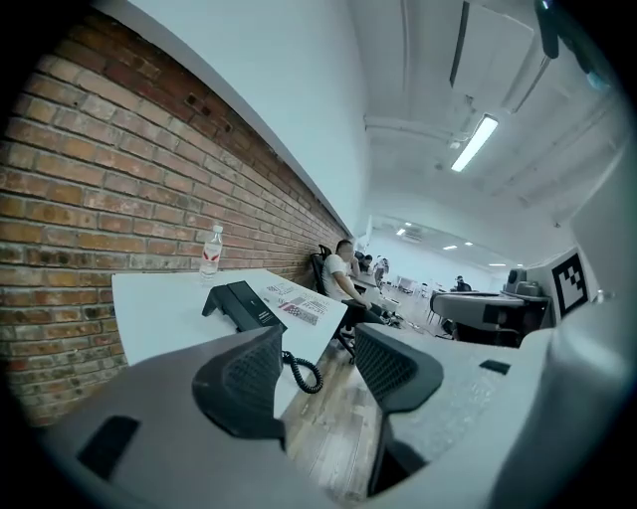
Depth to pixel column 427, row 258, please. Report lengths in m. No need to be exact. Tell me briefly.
The distance between the lens and pixel column 427, row 258 is 4.1 metres.
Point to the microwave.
I'd need a view that shows the microwave, and this one doesn't.
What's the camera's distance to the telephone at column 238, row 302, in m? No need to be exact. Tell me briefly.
The range from the camera to the telephone at column 238, row 302 is 0.3 metres.
